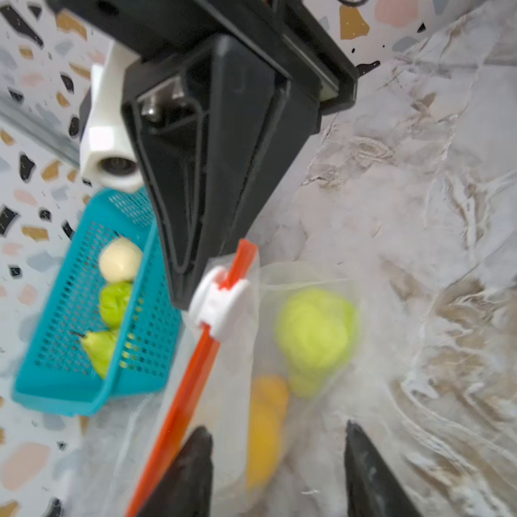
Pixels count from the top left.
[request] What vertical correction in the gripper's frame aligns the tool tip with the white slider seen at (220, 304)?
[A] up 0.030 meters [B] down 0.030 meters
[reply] [A]
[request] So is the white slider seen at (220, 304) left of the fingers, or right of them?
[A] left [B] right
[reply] [A]
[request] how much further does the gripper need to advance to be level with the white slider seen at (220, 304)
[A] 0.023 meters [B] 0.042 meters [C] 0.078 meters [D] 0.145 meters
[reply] [A]
